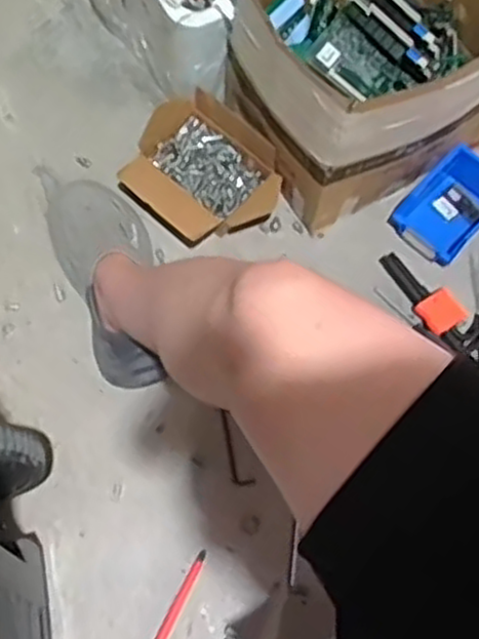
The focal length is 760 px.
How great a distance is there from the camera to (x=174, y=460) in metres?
0.967

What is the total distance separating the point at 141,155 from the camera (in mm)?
1090

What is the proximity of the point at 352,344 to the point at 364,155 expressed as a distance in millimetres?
467

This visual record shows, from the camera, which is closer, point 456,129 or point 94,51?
point 456,129

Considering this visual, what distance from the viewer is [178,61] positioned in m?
1.046

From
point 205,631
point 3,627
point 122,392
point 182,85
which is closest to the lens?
point 3,627

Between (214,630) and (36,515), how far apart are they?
0.257 meters

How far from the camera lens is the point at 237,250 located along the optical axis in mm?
1095

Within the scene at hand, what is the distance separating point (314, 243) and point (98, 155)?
1.136 ft

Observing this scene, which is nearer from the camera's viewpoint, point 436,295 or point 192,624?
point 192,624

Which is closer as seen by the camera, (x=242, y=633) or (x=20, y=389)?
(x=242, y=633)

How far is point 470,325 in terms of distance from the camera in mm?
1037

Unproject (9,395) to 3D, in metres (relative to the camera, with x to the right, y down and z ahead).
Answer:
(-0.305, 0.101, 0.998)

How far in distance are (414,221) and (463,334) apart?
17.0 cm

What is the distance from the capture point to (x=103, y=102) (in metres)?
1.168

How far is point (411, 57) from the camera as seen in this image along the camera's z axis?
939 mm

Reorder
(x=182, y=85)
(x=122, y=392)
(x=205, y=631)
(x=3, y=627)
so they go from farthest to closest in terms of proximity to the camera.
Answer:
(x=182, y=85), (x=122, y=392), (x=205, y=631), (x=3, y=627)

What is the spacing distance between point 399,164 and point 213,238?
0.276 meters

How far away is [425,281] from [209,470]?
1.286 ft

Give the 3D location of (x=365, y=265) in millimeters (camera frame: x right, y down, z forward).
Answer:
(177, -77, 1074)

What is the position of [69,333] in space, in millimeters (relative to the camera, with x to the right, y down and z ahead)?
(-232, 19, 1026)

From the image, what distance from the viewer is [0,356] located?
1.016 meters

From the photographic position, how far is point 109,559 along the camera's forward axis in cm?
91.9
